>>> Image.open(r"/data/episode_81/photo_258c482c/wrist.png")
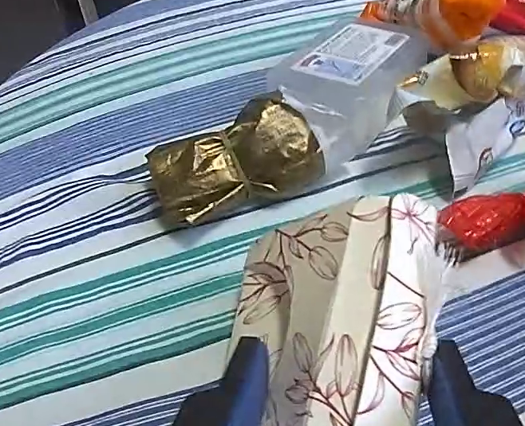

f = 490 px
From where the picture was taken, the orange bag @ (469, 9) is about 9.3 in away.
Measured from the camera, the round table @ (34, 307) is 8.4 in away.
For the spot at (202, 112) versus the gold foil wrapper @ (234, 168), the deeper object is the spot at (202, 112).
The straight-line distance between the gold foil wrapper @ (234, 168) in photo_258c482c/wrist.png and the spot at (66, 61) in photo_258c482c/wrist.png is 10.3 in.
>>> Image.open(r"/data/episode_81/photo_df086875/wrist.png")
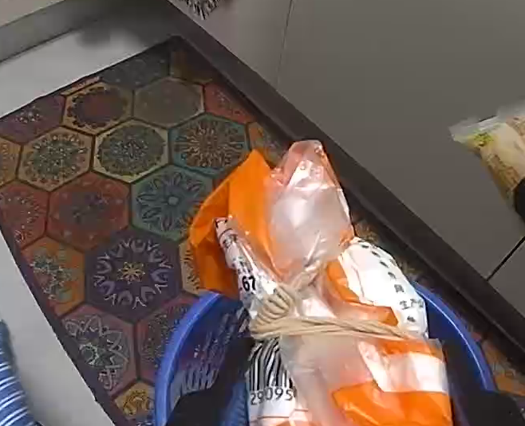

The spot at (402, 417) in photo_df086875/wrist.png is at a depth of 3.4 in.
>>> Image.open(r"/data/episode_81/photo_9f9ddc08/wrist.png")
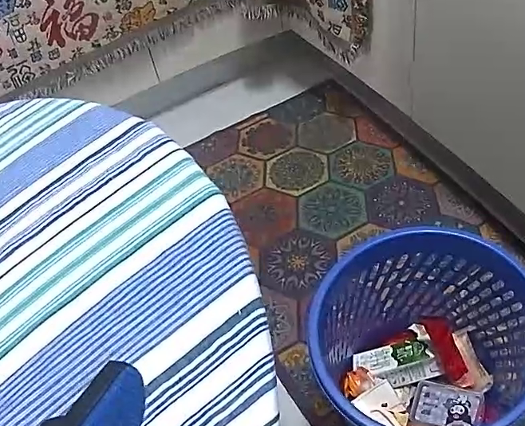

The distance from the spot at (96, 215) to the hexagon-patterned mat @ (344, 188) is 26.4 in.
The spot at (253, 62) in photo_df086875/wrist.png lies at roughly 29.8 in from the camera.
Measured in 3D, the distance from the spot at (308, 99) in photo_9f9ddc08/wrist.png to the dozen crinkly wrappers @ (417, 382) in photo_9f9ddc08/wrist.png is 29.6 in.
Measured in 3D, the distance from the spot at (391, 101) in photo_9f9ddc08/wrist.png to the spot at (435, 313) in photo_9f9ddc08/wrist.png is 18.3 in.
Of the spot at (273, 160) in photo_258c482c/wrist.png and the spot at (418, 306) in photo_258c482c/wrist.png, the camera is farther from the spot at (273, 160) in photo_258c482c/wrist.png.
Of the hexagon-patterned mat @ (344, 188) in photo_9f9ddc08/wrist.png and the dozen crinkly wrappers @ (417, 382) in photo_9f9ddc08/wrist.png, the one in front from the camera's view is the dozen crinkly wrappers.
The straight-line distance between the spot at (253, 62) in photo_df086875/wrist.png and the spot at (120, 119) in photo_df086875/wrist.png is 10.1 in.
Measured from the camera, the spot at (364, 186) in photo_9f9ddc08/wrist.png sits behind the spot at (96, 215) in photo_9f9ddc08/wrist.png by 23.7 in.
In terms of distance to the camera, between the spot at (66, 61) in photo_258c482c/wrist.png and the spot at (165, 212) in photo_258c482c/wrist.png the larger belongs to the spot at (66, 61) in photo_258c482c/wrist.png.
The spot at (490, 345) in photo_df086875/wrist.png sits 24.9 in from the camera.
